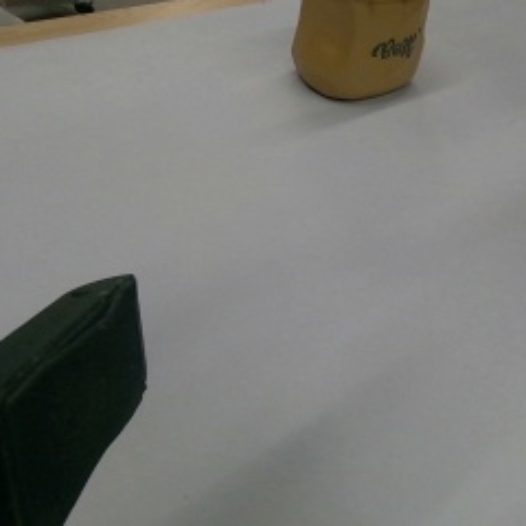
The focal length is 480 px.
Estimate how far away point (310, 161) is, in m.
0.26
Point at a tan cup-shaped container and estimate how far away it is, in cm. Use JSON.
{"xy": [358, 44], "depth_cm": 27.5}
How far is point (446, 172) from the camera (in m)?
0.26
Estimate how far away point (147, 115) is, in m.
0.28
